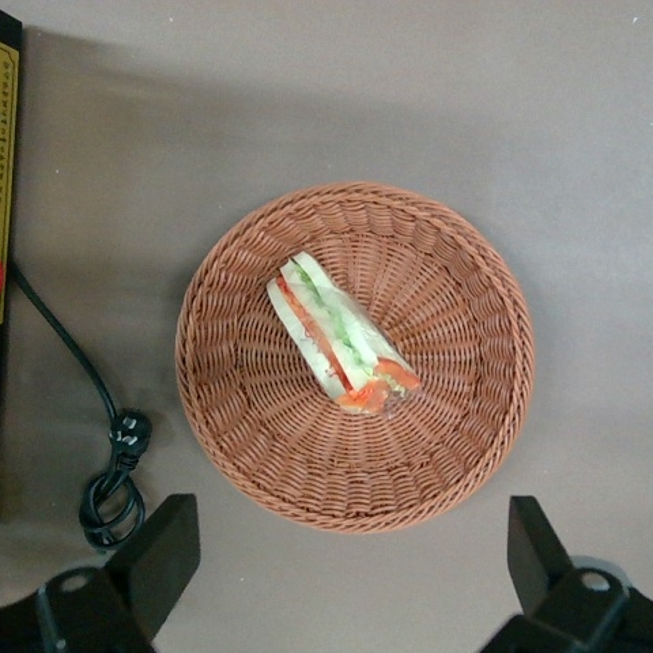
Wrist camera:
Query: Where does the basket at column 448, row 357 sit, left or right, with respect to the gripper?
Result: Going by the photo, right.
Query: Robot self-check: advance 20 cm in gripper direction; still short of the basket at column 448, row 357? Yes or no?
Result: Yes.
